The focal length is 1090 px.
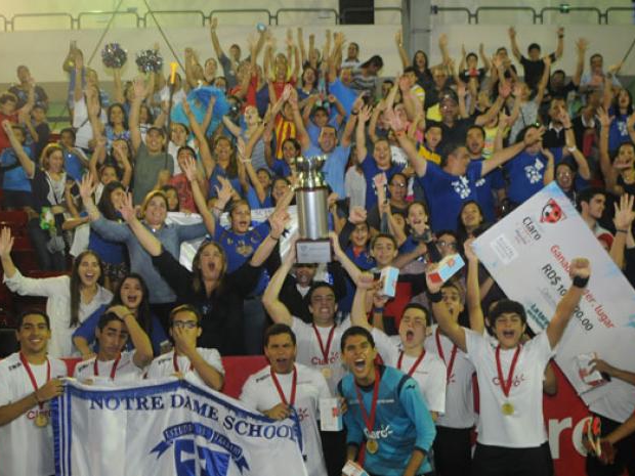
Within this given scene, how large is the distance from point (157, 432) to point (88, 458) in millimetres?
499

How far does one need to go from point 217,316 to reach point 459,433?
6.95 ft

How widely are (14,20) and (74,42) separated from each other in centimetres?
782

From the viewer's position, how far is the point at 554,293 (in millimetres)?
8434

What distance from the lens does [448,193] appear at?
10441 millimetres

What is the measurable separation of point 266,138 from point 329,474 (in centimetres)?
579

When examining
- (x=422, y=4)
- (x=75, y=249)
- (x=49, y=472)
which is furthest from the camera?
(x=422, y=4)

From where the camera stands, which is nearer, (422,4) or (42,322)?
(42,322)

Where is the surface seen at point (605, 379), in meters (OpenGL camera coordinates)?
(2.16, -1.06, -8.11)

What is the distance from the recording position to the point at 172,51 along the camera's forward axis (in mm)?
20608

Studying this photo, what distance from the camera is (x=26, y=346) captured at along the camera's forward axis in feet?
25.5

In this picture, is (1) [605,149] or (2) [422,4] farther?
(2) [422,4]

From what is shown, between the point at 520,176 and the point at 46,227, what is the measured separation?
200 inches

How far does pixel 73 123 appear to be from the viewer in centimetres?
1445

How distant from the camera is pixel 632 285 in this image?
30.4 ft

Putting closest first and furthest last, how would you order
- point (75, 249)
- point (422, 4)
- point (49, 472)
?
point (49, 472) < point (75, 249) < point (422, 4)

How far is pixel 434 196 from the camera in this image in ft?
34.5

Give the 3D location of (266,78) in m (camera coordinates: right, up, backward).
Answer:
(-0.73, 2.29, -15.60)

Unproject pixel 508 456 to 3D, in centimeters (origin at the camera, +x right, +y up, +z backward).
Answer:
(131, -150, -746)

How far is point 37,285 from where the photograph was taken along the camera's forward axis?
9111 millimetres

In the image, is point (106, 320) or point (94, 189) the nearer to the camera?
point (106, 320)

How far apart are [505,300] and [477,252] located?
752 mm

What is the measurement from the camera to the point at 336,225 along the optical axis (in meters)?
10.4
